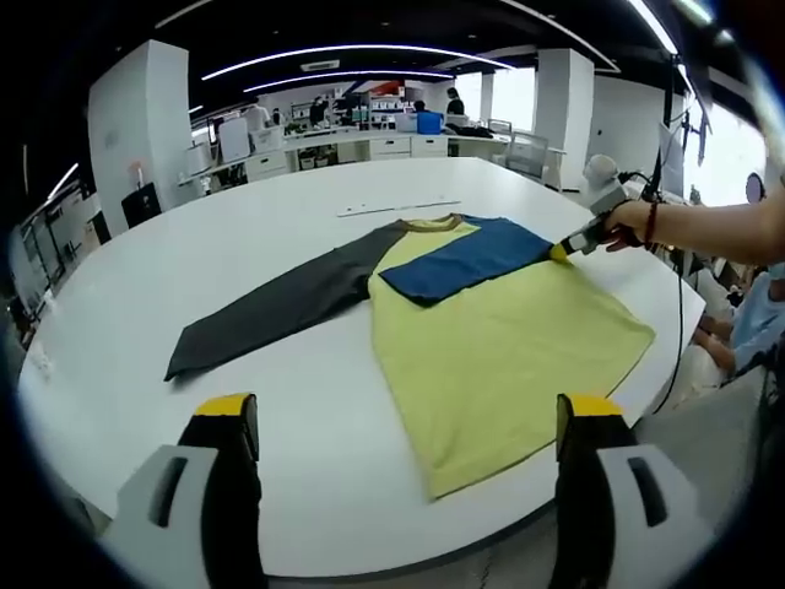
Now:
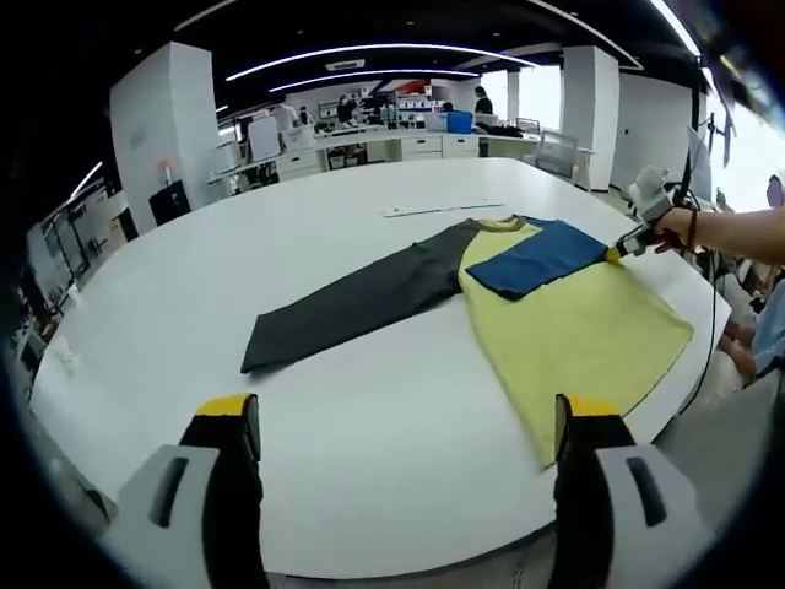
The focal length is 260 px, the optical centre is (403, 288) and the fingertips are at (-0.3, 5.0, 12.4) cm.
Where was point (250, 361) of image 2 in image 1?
[173, 368]
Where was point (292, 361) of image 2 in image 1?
[209, 368]
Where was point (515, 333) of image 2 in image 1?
[423, 342]
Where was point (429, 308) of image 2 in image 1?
[338, 314]
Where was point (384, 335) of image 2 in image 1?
[294, 342]
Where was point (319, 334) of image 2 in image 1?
[233, 341]
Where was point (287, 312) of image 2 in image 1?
[209, 320]
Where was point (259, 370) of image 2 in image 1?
[181, 377]
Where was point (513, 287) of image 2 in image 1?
[426, 292]
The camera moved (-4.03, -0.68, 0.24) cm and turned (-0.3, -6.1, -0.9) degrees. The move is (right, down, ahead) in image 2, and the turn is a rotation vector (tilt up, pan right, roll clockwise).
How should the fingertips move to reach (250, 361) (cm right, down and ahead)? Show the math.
In image 1: (173, 368)
Lens distortion: too large to triangulate
Estimated depth ≈ 25.2 cm
Right of the camera ≈ -17.6 cm
Down from the camera ≈ 8.4 cm
Offset = (right, down, depth) - fingertips = (-17.6, 8.4, 25.2) - (-0.3, 5.0, 12.4) = (-17.3, 3.4, 12.8) cm
Would closing now pinch that exact spot? no
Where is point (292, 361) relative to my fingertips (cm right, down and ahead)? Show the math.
In image 1: (209, 368)
Lens distortion: too large to triangulate
Estimated depth ≈ 26.2 cm
Right of the camera ≈ -12.4 cm
Down from the camera ≈ 8.1 cm
Offset = (right, down, depth) - fingertips = (-12.4, 8.1, 26.2) - (-0.3, 5.0, 12.4) = (-12.1, 3.1, 13.8) cm
Would closing now pinch that exact spot? no
